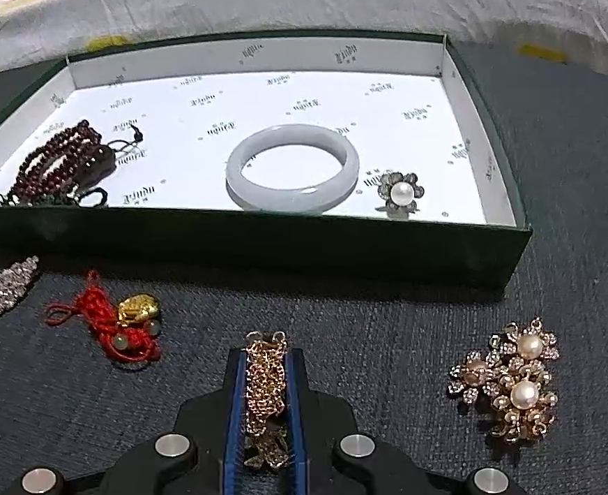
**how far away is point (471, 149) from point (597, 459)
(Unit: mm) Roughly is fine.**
About 171 millimeters, straight-line.

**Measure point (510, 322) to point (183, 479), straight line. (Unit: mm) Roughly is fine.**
Somewhere around 139 millimeters.

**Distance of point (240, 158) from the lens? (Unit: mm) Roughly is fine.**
It's 223 millimeters away.

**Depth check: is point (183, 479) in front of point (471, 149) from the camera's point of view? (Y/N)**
Y

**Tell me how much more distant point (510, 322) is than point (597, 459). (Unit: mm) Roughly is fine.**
About 43 millimeters.

